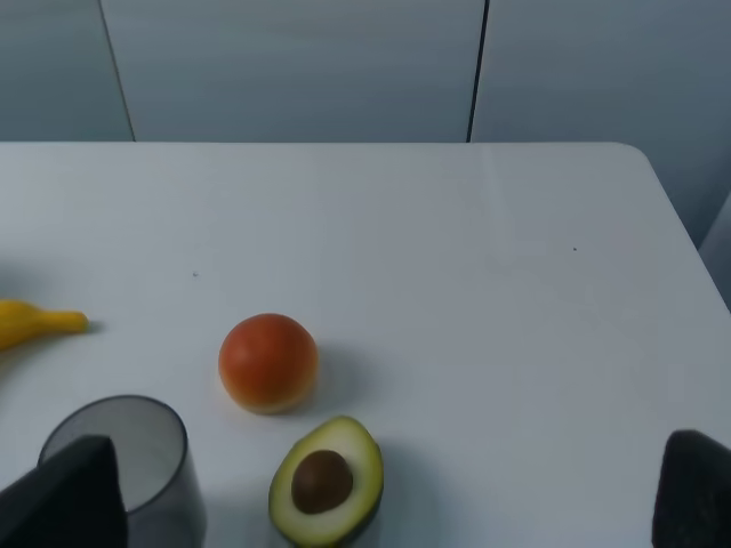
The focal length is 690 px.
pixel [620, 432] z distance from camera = 47 centimetres.
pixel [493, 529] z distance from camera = 41 centimetres.
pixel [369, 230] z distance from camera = 61 centimetres.
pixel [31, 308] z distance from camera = 51 centimetres.
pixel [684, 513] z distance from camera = 12 centimetres.
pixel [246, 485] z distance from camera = 43 centimetres.
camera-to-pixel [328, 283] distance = 56 centimetres.
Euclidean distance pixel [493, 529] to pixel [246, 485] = 15 centimetres.
